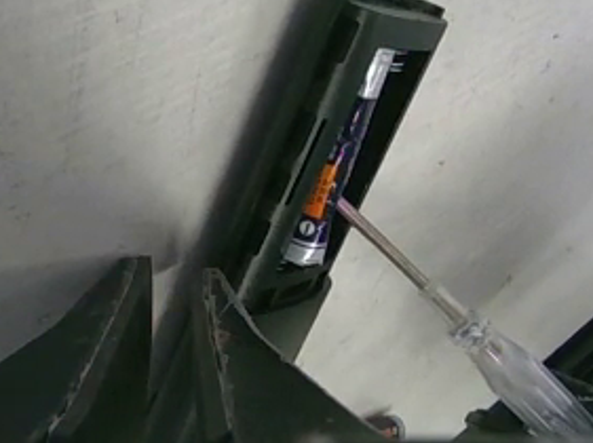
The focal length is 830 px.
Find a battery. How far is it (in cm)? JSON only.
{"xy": [307, 249], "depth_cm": 15.8}
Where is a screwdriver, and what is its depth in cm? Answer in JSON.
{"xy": [522, 382], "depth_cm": 20.2}
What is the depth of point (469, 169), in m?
0.223
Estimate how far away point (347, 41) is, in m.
0.137
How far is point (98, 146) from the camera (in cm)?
12.9
